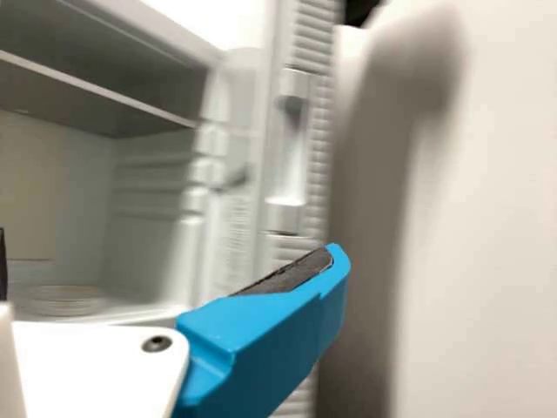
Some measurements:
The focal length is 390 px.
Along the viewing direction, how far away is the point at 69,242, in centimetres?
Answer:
About 62.2 cm
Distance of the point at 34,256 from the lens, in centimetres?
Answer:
About 59.2 cm
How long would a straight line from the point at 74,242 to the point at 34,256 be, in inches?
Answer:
About 2.3 in
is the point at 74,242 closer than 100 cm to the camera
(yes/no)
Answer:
Yes
